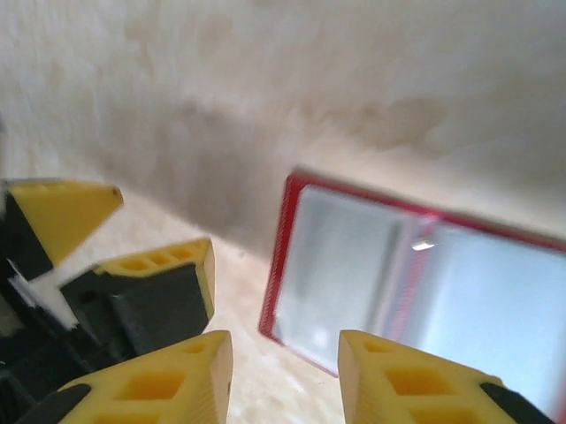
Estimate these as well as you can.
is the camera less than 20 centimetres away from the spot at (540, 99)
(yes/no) Yes
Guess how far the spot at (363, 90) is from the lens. 17.6 centimetres
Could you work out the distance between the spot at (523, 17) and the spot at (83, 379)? 18.9 centimetres
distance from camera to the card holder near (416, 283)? 17.0 centimetres
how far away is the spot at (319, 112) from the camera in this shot 19.1 centimetres
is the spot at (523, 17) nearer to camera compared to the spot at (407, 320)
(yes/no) Yes
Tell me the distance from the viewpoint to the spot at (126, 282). 13.2 centimetres
